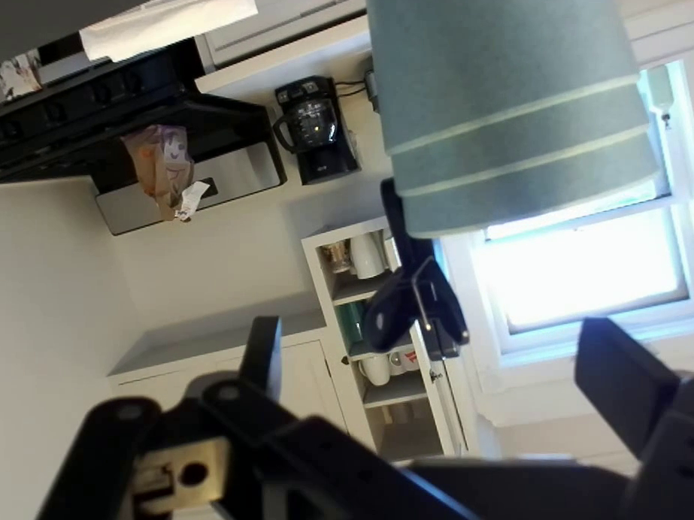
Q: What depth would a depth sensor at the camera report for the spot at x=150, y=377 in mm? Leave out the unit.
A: 2133
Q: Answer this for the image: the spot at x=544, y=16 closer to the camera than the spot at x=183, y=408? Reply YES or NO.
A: NO.
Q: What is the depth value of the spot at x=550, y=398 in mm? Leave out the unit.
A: 2141
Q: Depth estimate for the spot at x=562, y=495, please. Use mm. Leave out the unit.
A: 88
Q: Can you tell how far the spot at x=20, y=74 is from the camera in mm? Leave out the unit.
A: 1521
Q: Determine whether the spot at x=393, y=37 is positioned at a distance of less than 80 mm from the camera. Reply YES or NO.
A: NO.
